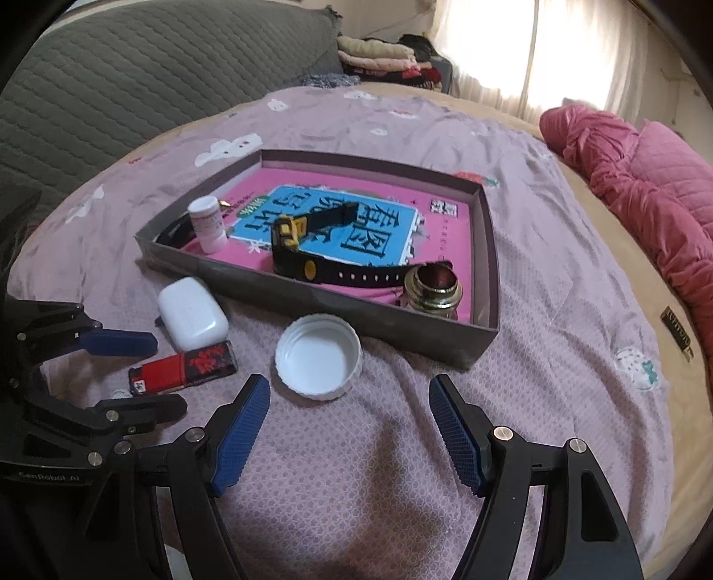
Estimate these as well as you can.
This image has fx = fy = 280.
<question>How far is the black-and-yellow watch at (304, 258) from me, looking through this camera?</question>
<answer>It's about 16.9 cm away.</answer>
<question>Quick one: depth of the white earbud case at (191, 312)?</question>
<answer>16.8 cm or so.</answer>
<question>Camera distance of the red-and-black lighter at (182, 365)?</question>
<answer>It's roughly 14.9 cm from the lens.</answer>
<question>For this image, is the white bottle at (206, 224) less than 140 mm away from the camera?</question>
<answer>No</answer>
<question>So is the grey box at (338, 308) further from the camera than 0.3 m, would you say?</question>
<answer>No</answer>
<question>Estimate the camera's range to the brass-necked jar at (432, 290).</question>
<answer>14.8 cm, roughly.</answer>
